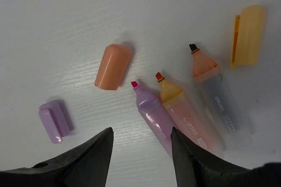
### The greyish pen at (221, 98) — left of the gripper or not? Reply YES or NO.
NO.

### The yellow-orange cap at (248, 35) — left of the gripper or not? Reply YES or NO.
NO.

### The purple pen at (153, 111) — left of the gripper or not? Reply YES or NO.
NO.

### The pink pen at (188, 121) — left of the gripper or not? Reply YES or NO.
NO.

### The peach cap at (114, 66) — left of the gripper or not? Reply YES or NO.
YES.

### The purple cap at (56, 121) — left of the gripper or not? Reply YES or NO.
YES.

